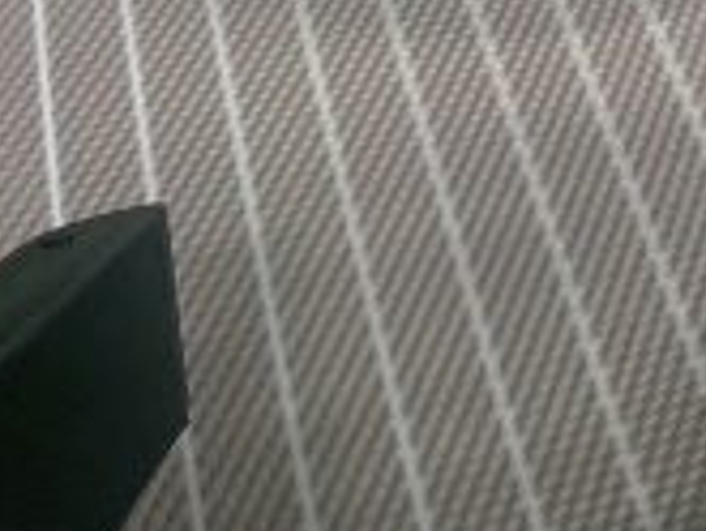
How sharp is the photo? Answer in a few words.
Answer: Soft and slightly blurry
For this image, determine the depth of pixel column 571, row 503. (in cm) Number only.
Answer: 11.0
From this vantage point, how far off is pixel column 2, row 353? (in cm) Number only.
Answer: 7.1
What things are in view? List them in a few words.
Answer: striped mat-like surface, dark angular gripper part
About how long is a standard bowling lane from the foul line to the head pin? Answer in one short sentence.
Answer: It is 60 feet long, or about 18.3 metres.
Please estimate how far the striped placemat at column 515, row 344 lies from pixel column 241, row 14. (in cm) Number only.
Answer: 6.6
What is the depth value of the striped placemat at column 515, row 344? (in cm) Number only.
Answer: 11.8
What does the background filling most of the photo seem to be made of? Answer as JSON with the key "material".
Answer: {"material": "woven fabric or fibre"}
